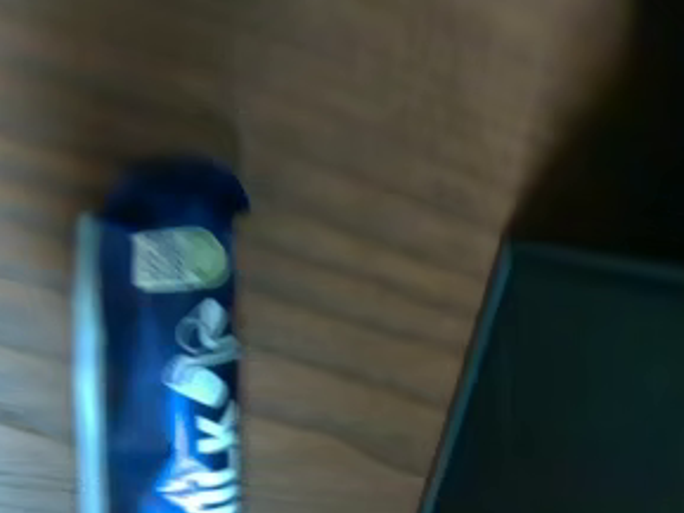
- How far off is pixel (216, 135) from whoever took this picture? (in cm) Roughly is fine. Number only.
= 17
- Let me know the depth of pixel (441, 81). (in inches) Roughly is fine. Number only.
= 7
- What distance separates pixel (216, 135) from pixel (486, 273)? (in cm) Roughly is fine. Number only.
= 8
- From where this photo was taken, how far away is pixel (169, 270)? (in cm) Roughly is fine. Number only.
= 14
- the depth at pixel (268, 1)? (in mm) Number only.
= 169
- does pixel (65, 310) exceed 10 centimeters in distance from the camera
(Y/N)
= Y
